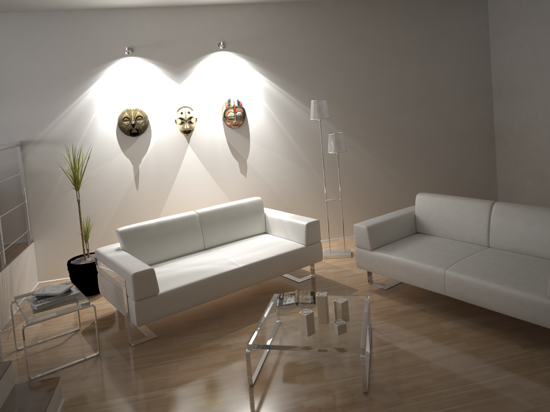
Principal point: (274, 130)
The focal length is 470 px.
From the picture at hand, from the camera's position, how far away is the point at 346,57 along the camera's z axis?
5.51m

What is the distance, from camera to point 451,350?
3.02m

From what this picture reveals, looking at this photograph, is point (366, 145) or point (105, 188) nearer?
point (105, 188)

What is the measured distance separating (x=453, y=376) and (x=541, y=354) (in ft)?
2.02

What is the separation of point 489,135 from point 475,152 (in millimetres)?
289

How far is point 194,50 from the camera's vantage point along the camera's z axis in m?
5.15

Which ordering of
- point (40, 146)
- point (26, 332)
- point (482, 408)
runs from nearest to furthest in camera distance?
point (482, 408)
point (26, 332)
point (40, 146)

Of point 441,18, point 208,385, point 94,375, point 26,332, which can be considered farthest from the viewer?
point 441,18

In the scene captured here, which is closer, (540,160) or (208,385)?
(208,385)

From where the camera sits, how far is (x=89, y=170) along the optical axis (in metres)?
4.98

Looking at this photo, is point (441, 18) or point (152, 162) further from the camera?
point (441, 18)

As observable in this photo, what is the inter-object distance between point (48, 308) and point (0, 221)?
52.1 inches

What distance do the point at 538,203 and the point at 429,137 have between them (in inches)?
54.8

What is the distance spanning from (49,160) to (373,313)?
353 centimetres

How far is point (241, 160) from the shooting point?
531cm

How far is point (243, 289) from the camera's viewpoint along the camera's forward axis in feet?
14.1

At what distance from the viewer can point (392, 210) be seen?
5.71m

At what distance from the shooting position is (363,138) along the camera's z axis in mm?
5596

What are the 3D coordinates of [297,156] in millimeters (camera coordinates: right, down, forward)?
(264, 302, 5438)

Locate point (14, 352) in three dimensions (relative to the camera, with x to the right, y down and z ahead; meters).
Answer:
(-1.92, 1.64, 3.47)

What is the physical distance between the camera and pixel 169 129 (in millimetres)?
5130

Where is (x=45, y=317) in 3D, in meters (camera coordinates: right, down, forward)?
(-1.52, 1.24, 3.12)

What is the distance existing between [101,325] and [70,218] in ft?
5.01
